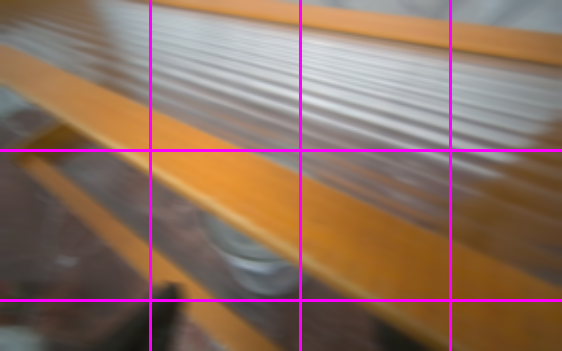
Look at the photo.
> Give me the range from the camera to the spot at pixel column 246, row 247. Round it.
11 centimeters
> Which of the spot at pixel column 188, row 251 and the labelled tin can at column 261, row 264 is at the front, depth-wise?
the labelled tin can at column 261, row 264
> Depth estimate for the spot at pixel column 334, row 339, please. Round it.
16 centimeters
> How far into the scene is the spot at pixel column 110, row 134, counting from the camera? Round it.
7 centimeters
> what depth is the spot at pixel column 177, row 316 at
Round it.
9 centimeters
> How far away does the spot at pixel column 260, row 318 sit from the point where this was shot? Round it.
17 centimeters
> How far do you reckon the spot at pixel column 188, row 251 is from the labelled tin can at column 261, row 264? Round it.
13 centimeters
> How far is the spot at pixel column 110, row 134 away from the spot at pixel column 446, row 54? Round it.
16 centimeters
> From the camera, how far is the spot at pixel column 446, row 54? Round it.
10 centimeters
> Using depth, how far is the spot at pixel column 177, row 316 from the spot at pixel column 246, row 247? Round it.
4 centimeters
